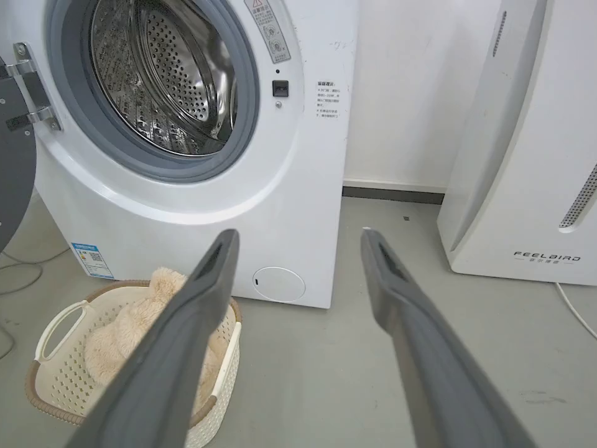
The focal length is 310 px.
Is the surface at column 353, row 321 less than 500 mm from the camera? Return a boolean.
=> false
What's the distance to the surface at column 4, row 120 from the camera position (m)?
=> 0.437 m
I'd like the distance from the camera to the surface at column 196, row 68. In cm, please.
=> 77.5 cm
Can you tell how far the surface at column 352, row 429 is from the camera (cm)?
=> 51.0 cm
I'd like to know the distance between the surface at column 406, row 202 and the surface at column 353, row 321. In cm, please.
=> 53.9 cm
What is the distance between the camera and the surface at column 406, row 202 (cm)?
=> 105.8 cm
